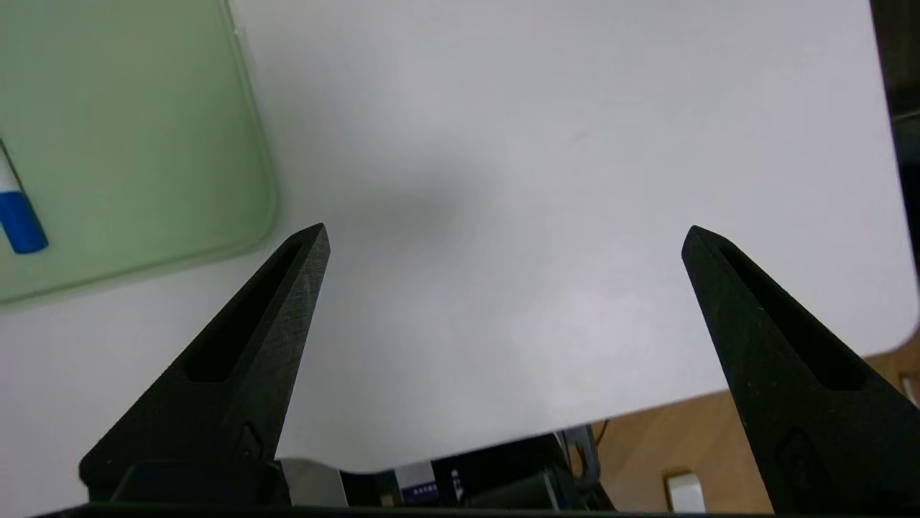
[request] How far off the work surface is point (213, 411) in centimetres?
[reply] about 24 cm
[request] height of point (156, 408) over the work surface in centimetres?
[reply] about 24 cm
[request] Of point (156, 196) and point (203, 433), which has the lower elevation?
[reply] point (156, 196)
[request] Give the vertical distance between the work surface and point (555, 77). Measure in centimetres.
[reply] about 0 cm
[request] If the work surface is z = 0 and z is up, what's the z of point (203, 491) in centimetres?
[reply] about 26 cm
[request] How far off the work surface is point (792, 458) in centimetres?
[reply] about 24 cm
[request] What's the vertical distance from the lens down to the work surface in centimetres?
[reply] about 31 cm
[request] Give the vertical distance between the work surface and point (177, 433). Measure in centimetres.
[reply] about 25 cm
